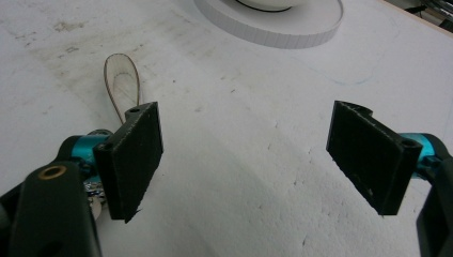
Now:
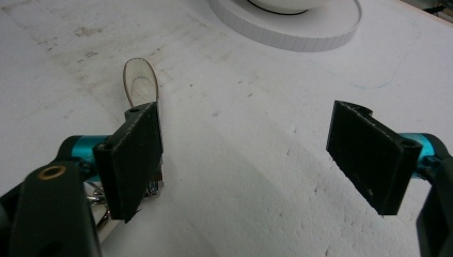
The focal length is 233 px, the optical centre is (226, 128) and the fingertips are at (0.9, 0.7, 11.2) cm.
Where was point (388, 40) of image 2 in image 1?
[368, 37]
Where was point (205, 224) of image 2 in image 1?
[186, 217]
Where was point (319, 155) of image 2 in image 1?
[299, 149]
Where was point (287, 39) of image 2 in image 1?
[271, 35]
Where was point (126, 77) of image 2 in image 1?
[107, 73]
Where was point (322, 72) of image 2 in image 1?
[304, 68]
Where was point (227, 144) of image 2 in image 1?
[208, 138]
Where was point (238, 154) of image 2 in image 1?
[220, 149]
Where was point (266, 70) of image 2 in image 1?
[249, 66]
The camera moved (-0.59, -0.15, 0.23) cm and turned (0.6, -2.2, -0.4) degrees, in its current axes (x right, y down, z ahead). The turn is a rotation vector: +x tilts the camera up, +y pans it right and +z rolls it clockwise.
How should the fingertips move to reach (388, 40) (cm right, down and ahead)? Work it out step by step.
Match in image 1: (368, 37)
Lens distortion: small
With the camera's turn undone = (368, 37) rotated by (-0.6, 2.2, 0.4) degrees = (381, 39)
Parallax in x = 381 - 388 = -7 px, too small to triangulate
Estimated depth ≈ 24.5 cm
Right of the camera ≈ 17.2 cm
Down from the camera ≈ -9.3 cm
From the fingertips = (right, down, depth) - fingertips = (17.2, -9.3, 24.5) - (0.9, 0.7, 11.2) = (16.3, -10.0, 13.3) cm
If I closed now, would that point be between the fingertips? no
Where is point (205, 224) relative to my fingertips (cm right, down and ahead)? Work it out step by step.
Match in image 1: (186, 217)
Lens distortion: small
With the camera's turn undone = (186, 217) rotated by (-0.6, 2.2, 0.4) degrees = (194, 219)
Parallax in x = 194 - 205 = -11 px
Pixels from centre = 194 - 226 = -32 px
Depth = (focal length · move right - pixels from centre · move ahead) / parallax = (233 · (-0.59) - (-32) · 0.23) / (-11) = (-137.47 - (-7.36)) / (-11) = -130.11 / (-11) = 11.8 cm
Right of the camera = (x - centre x) · depth / focal length = (205 - 226) · 11.8 / 233 = -1.1 cm
Down from the camera = (y - centre y) · depth / focal length = (224 - 128) · 11.8 / 233 = 4.9 cm
From the fingertips = (right, down, depth) - fingertips = (-1.1, 4.9, 11.8) - (0.9, 0.7, 11.2) = (-2.0, 4.2, 0.6) cm
If I closed now, would that point be between the fingertips? no
